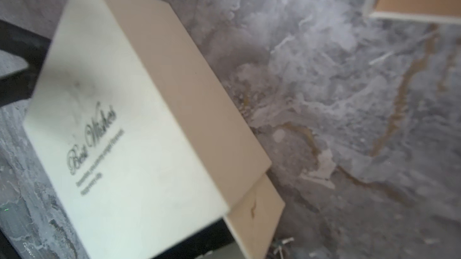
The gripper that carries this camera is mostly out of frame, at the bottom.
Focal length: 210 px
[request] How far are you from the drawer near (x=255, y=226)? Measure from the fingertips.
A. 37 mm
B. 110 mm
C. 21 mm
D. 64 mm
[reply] A
